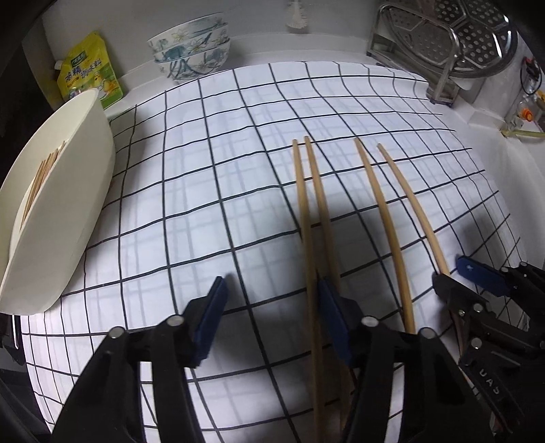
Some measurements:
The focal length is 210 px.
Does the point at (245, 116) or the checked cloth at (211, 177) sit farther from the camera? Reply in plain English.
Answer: The more distant is the point at (245, 116).
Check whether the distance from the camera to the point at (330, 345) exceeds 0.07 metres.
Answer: yes
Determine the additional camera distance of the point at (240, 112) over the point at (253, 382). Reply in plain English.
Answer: Looks like 0.099 metres.
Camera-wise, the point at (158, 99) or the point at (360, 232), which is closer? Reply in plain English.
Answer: The point at (360, 232), by the look of it.
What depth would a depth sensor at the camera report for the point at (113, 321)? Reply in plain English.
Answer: Estimated at 0.111 metres.
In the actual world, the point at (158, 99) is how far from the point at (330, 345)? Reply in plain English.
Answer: About 0.318 metres apart.
